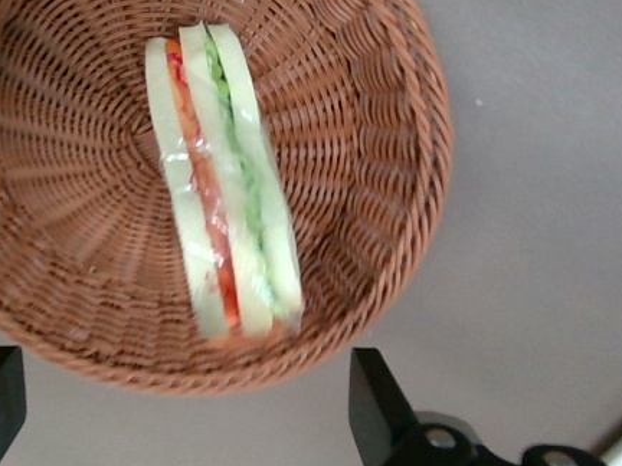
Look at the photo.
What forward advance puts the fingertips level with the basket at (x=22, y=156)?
0.179 metres forward.

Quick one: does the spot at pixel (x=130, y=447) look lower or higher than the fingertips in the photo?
The spot at pixel (x=130, y=447) is lower in the photo.

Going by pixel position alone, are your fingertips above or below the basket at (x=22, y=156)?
In the image, the fingertips are below the basket at (x=22, y=156).

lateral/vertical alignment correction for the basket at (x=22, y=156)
0.113 metres left and 0.036 metres up to line up with the basket at (x=22, y=156).

